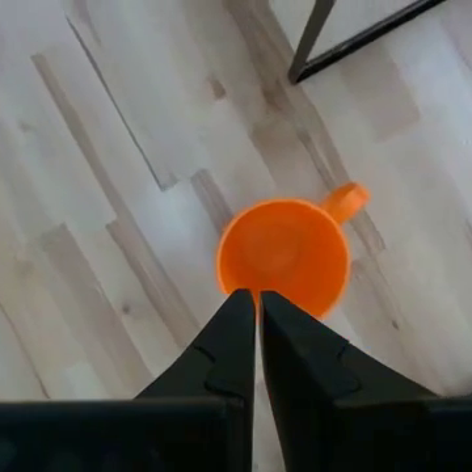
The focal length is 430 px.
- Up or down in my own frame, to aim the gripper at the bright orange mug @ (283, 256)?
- down
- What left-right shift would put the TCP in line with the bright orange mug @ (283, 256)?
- right: 38 millimeters
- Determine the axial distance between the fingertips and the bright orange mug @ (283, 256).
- 234 millimeters
